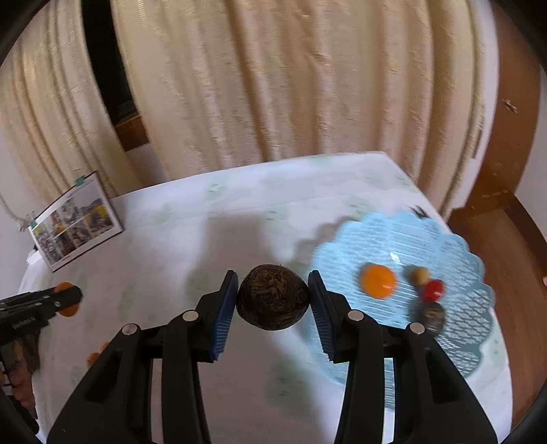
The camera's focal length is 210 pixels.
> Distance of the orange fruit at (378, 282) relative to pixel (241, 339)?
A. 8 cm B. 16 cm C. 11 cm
B.
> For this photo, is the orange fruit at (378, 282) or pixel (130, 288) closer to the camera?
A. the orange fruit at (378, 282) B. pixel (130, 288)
A.
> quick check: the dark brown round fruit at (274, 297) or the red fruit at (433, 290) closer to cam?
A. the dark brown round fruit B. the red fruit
A.
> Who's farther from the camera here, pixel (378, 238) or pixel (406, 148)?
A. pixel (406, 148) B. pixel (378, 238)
A.
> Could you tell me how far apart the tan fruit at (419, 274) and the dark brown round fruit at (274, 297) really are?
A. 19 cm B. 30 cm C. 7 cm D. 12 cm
A.
